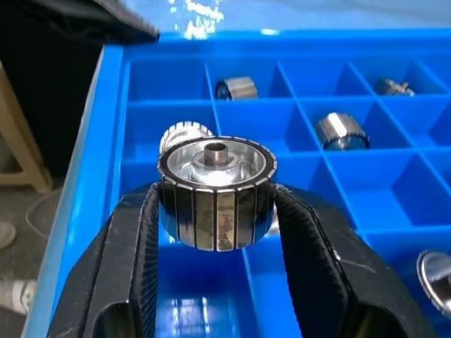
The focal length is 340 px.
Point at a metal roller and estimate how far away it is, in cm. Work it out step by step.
Location: (340, 133)
Edge pixels: (316, 131), (364, 131)
Apparent size = 364 - 316 = 48 px
Actual size ≈ 2.8 cm
Distance from the camera = focal length · actual size / apparent size = 340 · 2.8 / 48 = 19.8 cm
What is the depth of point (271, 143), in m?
0.238
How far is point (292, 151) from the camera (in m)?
0.227
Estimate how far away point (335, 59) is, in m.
0.254
